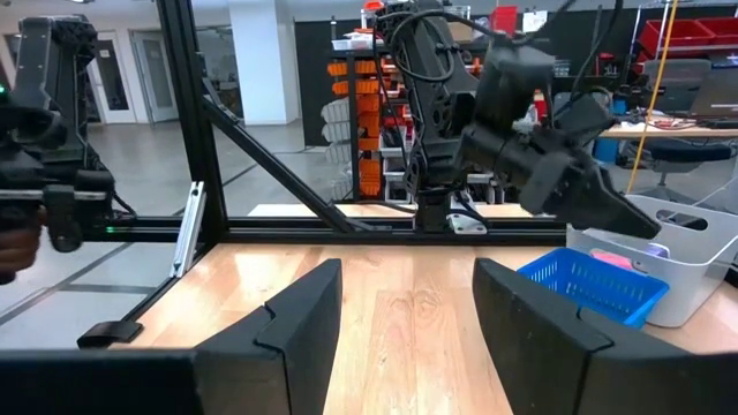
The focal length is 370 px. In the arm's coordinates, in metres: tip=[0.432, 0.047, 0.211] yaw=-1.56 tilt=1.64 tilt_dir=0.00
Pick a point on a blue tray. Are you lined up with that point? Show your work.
Blue tray: pixel (620, 293)
Where the gripper would land if it went straight down: below the image
Gap right in the image ≈ 0.251 m
Gap up in the image ≈ 0.251 m
Image right, in the arm's axes = (cos(yaw), sin(yaw)) = (cos(-1.56), sin(-1.56)) = (0.011, -1.000)
Image up, in the arm's axes = (-sin(yaw), cos(yaw)) = (1.000, 0.011)
Move = gap right * image right + gap up * image up = 0.251 * (0.011, -1.000) + 0.251 * (1.000, 0.011) = (0.254, -0.248) m
New position = tip + move = (0.432, 0.047) + (0.254, -0.248) = (0.686, -0.201) m
Distance to move = sqrt(0.254^2 + (-0.248)^2) = 0.355 m
Lined up (within 0.02 m)? 0.355 >= 0.02, so no
